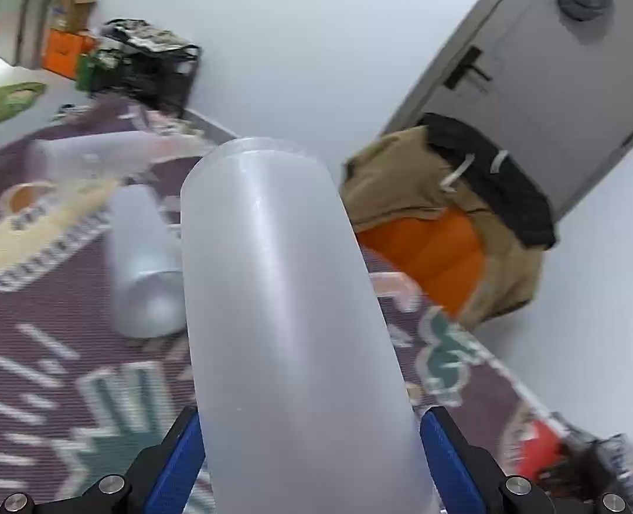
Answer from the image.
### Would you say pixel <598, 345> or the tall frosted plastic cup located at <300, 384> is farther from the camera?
pixel <598, 345>

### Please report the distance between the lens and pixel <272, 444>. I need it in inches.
~3.4 in

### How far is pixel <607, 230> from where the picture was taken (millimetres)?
~1041 mm

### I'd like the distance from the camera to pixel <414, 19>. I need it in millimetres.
~1246 mm

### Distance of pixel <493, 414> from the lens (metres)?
~0.417 m

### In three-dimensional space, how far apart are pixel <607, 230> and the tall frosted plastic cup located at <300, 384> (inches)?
~57.6 in

